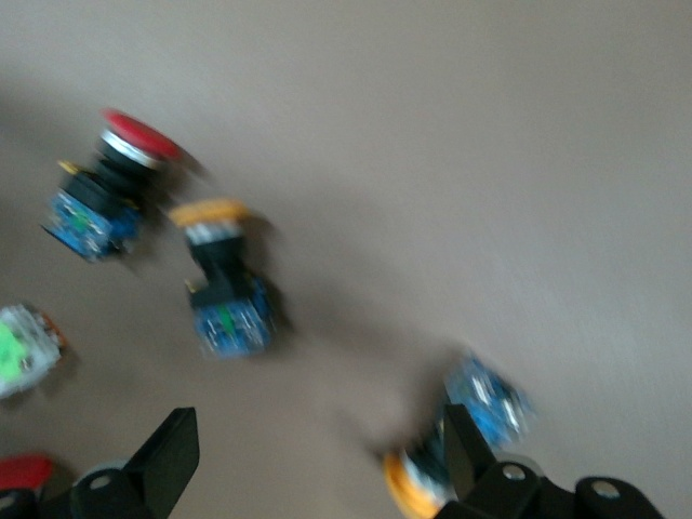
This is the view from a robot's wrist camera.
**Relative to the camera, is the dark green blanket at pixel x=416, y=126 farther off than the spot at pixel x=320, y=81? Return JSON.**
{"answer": null}

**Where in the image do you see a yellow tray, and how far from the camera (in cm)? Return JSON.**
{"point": null, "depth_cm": null}

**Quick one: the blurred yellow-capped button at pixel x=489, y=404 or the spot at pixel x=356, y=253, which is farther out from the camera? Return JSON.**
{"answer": "spot at pixel x=356, y=253"}

